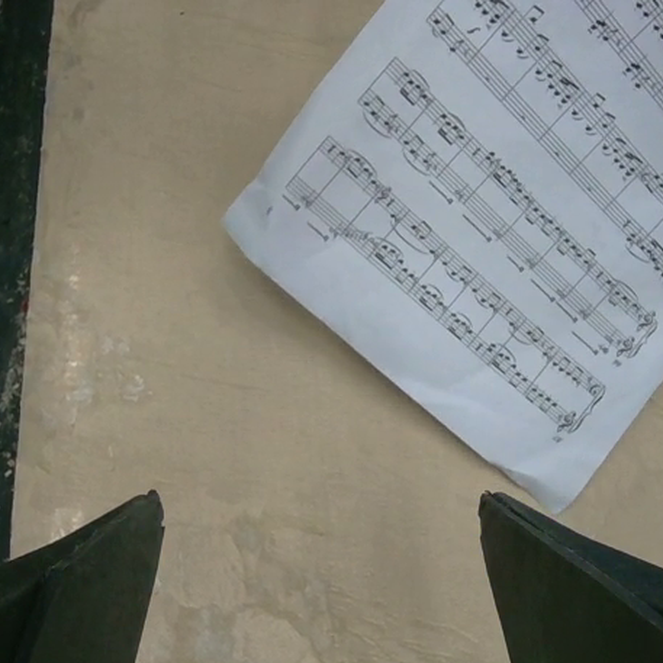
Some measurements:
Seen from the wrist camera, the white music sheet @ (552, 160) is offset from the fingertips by 10.3 cm right.
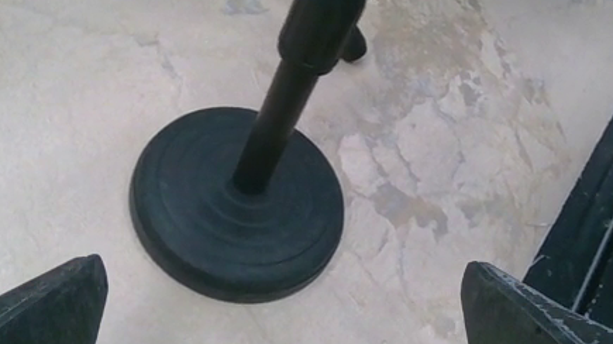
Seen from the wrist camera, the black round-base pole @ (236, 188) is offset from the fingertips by 3.0 cm left.
